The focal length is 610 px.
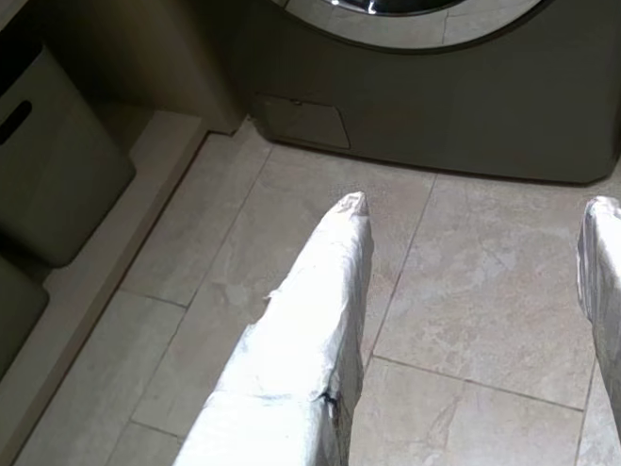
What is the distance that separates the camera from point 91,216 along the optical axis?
3.905ft

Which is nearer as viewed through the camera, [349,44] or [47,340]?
[349,44]

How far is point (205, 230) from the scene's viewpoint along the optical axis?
1197 millimetres

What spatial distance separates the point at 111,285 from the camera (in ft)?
3.776

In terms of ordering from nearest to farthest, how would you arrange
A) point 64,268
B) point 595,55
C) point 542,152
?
point 595,55 → point 542,152 → point 64,268

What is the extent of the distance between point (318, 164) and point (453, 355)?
0.476 metres

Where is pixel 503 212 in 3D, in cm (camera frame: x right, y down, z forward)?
(34.2, -3.8, 104.1)

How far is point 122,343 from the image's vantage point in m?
1.104

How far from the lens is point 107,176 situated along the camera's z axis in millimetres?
1200

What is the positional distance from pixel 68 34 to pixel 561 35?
898 millimetres

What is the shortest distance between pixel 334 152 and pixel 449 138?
0.275 m

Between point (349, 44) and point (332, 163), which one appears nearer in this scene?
point (349, 44)

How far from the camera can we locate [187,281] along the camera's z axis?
3.748ft

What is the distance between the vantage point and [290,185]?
1.203m

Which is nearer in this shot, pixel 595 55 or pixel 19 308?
pixel 595 55

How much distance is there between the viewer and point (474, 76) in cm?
87.4

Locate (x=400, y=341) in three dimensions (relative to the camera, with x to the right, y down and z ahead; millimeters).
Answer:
(148, 173, 970)

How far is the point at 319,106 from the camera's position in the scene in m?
1.070

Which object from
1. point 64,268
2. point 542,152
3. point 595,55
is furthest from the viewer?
point 64,268

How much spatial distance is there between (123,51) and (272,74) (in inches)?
12.46

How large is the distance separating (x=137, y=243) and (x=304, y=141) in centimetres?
36.3

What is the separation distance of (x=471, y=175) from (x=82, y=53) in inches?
30.55

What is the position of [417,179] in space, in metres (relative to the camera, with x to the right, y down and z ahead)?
(0.203, -0.101, 1.130)
